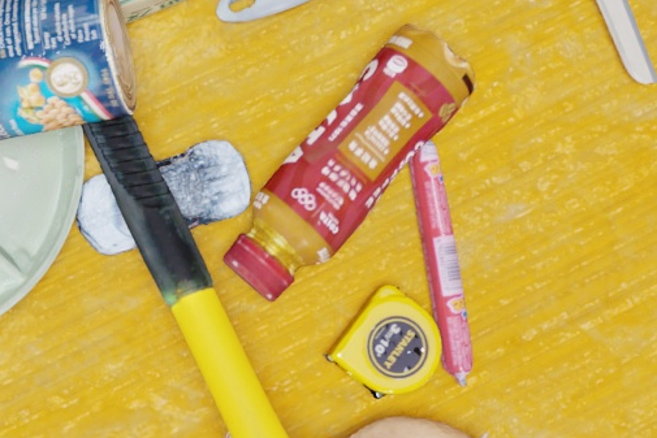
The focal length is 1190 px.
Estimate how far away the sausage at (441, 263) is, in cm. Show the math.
Edge pixels: (422, 144), (461, 385)
True size ~ 14.5 cm
Size in pixels = sqrt((461 - 422)**2 + (385 - 144)**2) = 244 px
Depth = focal length * true size / size in pixels = 1190 * 14.5 / 244 = 70.7 cm
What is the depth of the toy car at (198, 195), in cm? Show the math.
Edge pixels: (76, 225), (247, 171)
True size ~ 10.5 cm
Size in pixels = sqrt((247 - 76)**2 + (225 - 171)**2) = 179 px
Depth = focal length * true size / size in pixels = 1190 * 10.5 / 179 = 69.8 cm
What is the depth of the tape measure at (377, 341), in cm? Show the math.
Edge pixels: (423, 308), (364, 386)
True size ~ 5.7 cm
Size in pixels = sqrt((423 - 364)**2 + (386 - 308)**2) = 98 px
Depth = focal length * true size / size in pixels = 1190 * 5.7 / 98 = 69.2 cm
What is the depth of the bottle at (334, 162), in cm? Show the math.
Edge pixels: (448, 44), (245, 281)
True size ~ 18.0 cm
Size in pixels = sqrt((448 - 245)**2 + (281 - 44)**2) = 312 px
Depth = focal length * true size / size in pixels = 1190 * 18.0 / 312 = 68.7 cm
